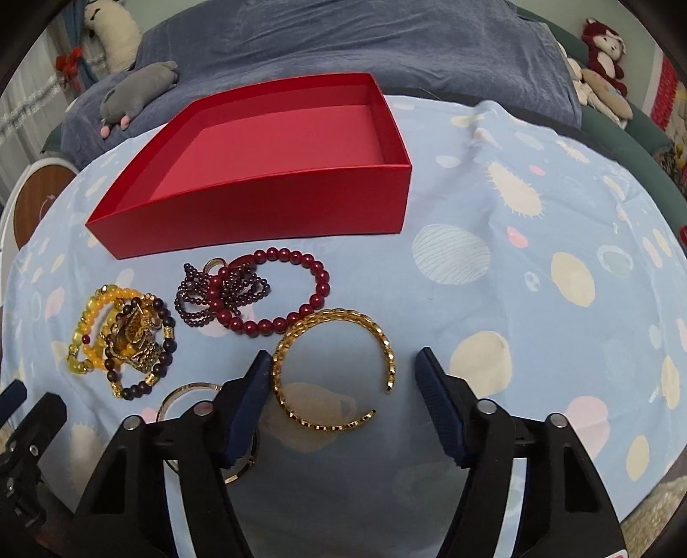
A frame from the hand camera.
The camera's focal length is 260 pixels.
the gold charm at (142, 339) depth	122 mm
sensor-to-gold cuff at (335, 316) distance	135 mm
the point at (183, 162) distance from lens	242 mm
